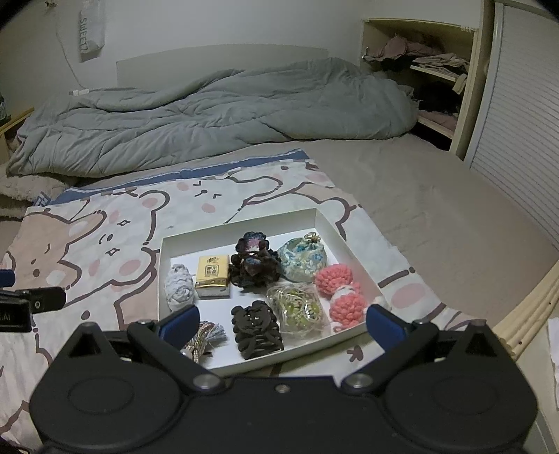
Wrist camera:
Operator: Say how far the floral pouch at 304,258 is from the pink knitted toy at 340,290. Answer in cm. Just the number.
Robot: 9.2
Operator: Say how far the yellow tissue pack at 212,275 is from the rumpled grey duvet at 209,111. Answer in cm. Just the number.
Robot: 78.7
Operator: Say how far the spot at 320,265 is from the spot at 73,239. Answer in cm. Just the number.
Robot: 60.2
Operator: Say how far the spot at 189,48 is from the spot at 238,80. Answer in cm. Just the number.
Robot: 35.6
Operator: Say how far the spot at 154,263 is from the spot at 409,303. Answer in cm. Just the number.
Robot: 46.7
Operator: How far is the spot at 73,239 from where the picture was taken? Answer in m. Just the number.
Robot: 0.497
